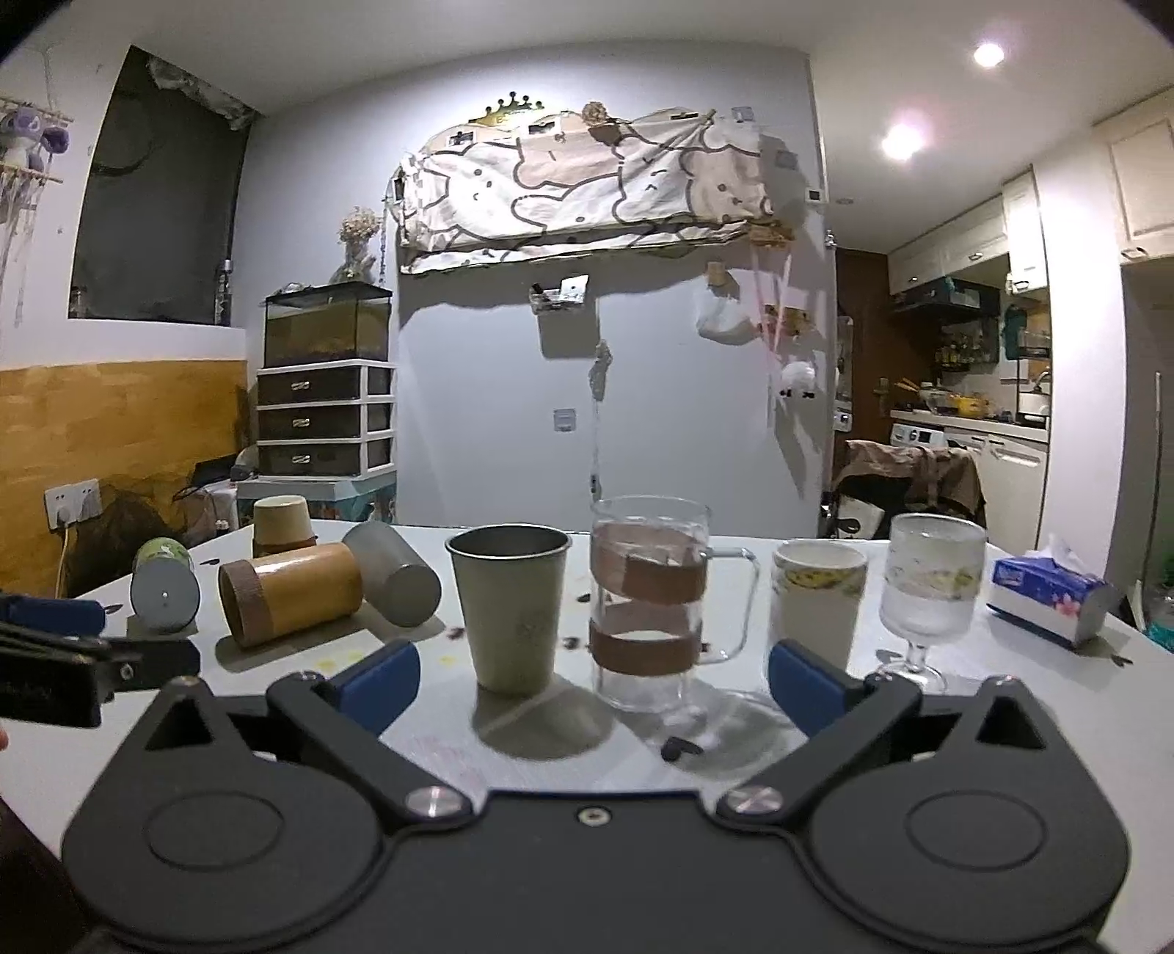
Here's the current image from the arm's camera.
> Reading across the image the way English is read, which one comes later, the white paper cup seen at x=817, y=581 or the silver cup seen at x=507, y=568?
the white paper cup
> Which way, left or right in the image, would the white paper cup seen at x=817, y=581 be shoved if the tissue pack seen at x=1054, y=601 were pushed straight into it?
left
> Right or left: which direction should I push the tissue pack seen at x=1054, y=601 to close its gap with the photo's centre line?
left
